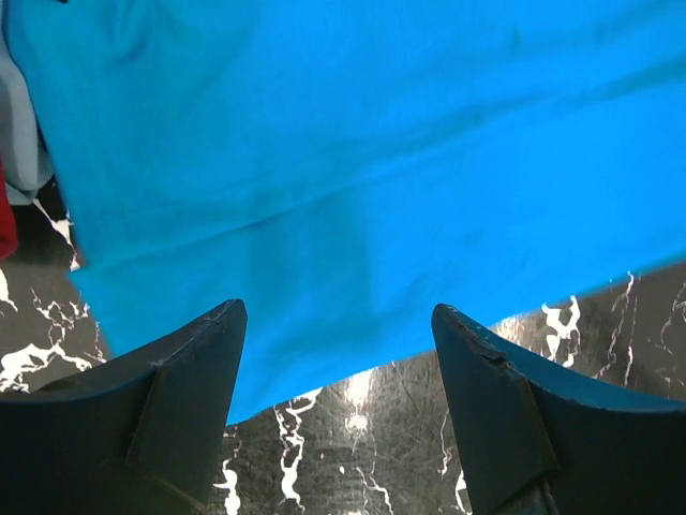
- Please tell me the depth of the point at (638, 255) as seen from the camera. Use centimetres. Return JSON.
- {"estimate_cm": 24.2}
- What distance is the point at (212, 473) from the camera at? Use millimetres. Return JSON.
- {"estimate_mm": 117}
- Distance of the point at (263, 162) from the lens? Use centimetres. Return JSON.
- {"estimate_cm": 21.1}
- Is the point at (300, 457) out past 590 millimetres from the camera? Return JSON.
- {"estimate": false}
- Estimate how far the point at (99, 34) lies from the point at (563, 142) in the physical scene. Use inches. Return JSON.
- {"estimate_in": 9.5}
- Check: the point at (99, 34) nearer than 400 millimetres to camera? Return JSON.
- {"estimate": true}
